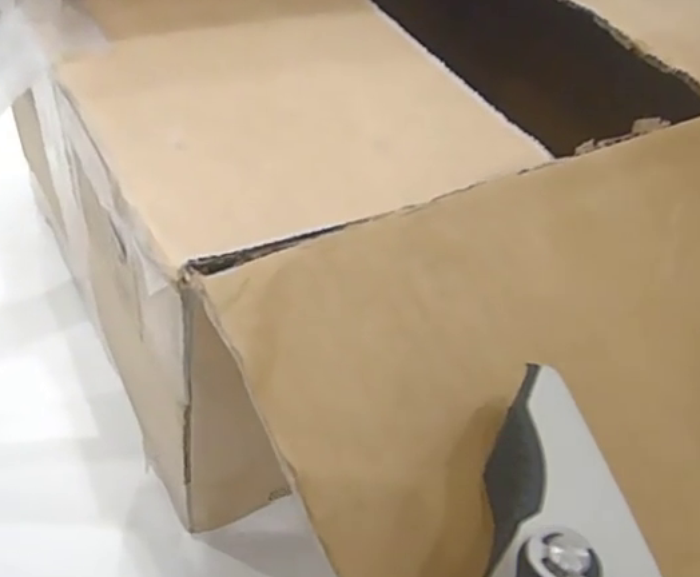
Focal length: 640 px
How far away from the viewer does the cardboard box located at column 270, row 87 sit (centimetres)? -> 19.8 cm
Point column 366, row 349 is how far from the camera (centimetres)? -> 13.7 cm
please estimate depth for point column 335, row 544
Report lengths in centimetres. -> 11.8 cm
